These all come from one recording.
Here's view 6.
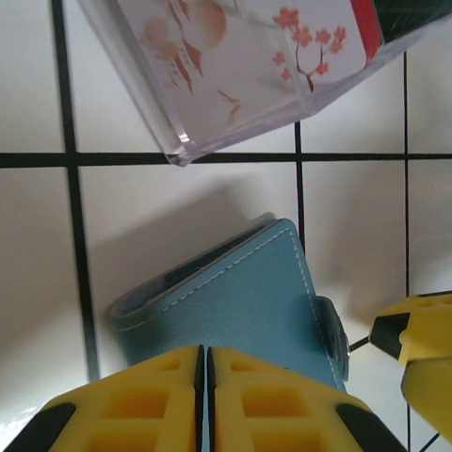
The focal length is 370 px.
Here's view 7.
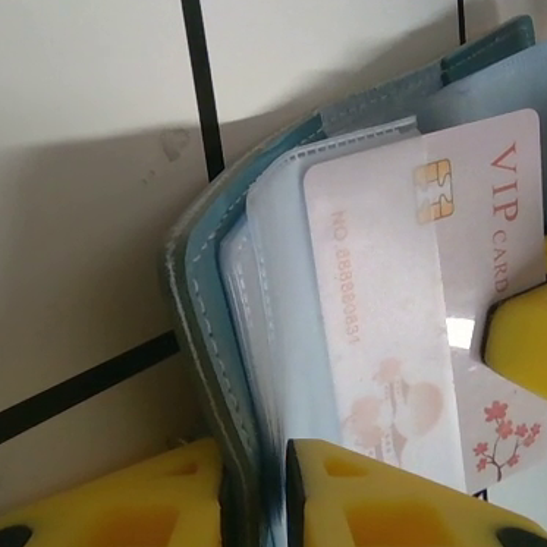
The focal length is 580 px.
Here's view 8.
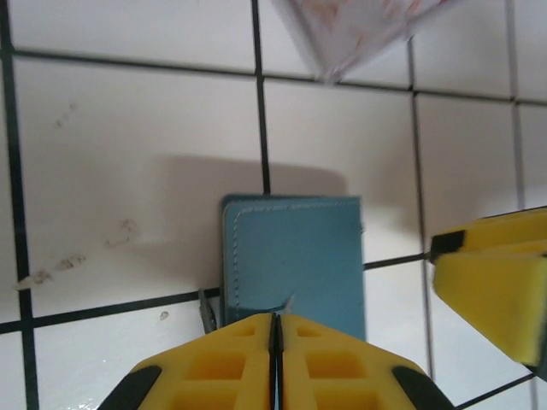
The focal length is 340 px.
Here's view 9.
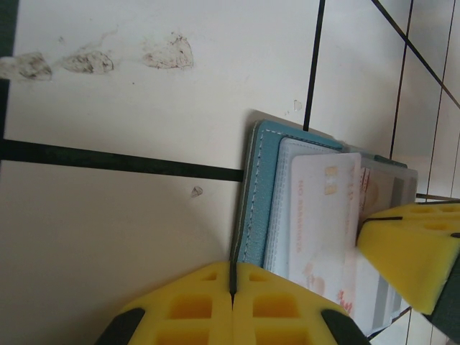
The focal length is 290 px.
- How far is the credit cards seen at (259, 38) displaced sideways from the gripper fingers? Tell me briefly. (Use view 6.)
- Around 1.4 cm to the right.
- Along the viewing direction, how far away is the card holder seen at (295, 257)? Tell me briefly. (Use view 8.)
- Maybe 13.7 cm.
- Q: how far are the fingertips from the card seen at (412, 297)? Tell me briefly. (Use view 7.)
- My estimate: 4.5 cm.
